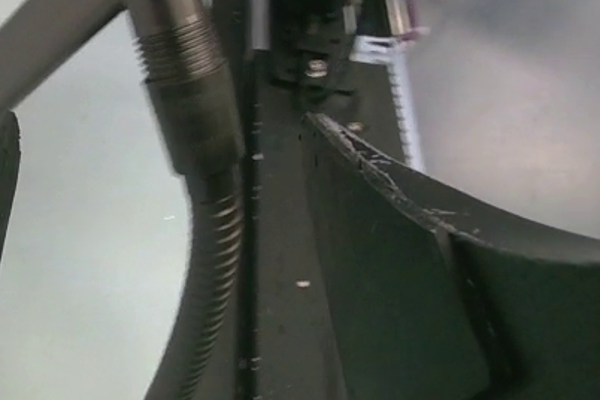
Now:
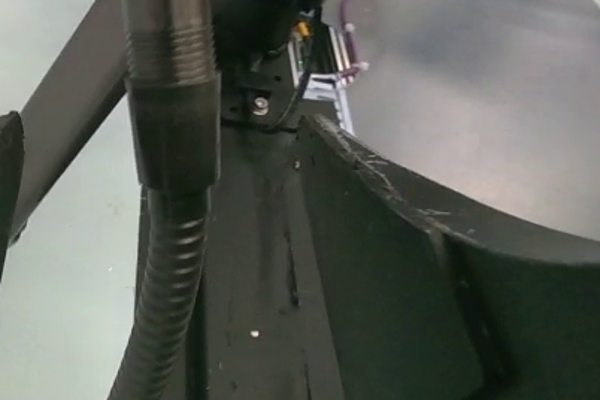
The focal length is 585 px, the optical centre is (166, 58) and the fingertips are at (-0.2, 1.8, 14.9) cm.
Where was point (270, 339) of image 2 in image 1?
[316, 290]
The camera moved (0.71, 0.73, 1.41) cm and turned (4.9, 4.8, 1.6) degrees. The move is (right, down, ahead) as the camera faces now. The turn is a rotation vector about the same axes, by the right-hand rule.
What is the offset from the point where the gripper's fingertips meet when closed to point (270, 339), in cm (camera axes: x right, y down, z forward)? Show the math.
In image 1: (316, 290)
Lens distortion: small
Without the rotation = (316, 290) rotated by (-4.9, -4.8, -1.6) degrees = (277, 341)
Disparity in x = 277 - 270 = 7 px, too small to triangulate
Depth ≈ 34.4 cm
Right of the camera ≈ 6.2 cm
Down from the camera ≈ 16.7 cm
From the fingertips = (right, down, depth) - fingertips = (6.2, 16.7, 34.4) - (-0.2, 1.8, 14.9) = (6.4, 14.9, 19.5) cm
Between the fingers? no
